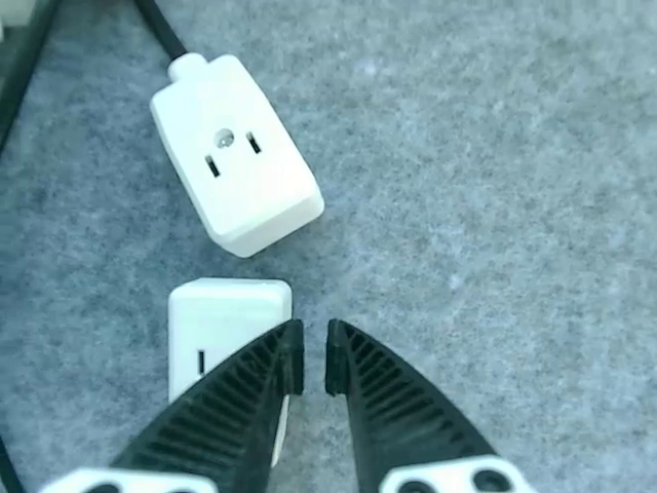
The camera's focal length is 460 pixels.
line length pixel (372, 172) to the boxy white outlet socket near (234, 154) (cm)	4
depth to the boxy white outlet socket near (234, 154) (cm)	12
range to pixel (43, 279) (cm)	14
